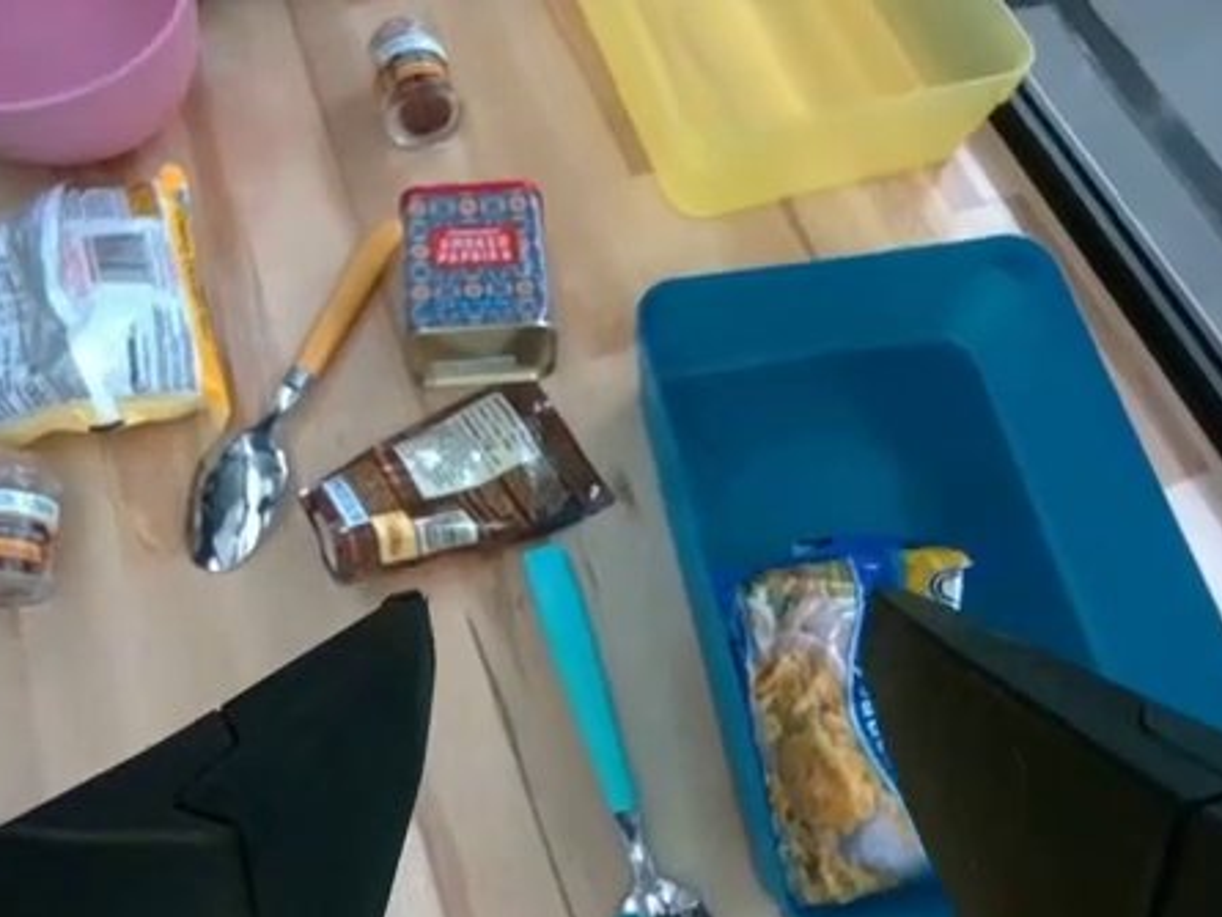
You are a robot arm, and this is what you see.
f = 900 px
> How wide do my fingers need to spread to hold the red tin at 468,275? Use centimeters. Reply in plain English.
To grasp the red tin at 468,275, the gripper must open about 6.4 centimeters.
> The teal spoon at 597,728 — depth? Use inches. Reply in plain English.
The teal spoon at 597,728 has a depth from the camera of 13.9 inches.
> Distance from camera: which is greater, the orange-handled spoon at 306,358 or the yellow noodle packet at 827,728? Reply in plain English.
Out of the orange-handled spoon at 306,358 and the yellow noodle packet at 827,728, the one further from the camera is the orange-handled spoon.
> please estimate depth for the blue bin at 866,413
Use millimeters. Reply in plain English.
The blue bin at 866,413 lies at roughly 423 millimeters from the camera.
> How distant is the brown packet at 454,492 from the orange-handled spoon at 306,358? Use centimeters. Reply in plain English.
The segment joining the orange-handled spoon at 306,358 and the brown packet at 454,492 has a length of 10.0 centimeters.
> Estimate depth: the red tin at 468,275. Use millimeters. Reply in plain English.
The distance between the lens and the red tin at 468,275 is 391 millimeters.
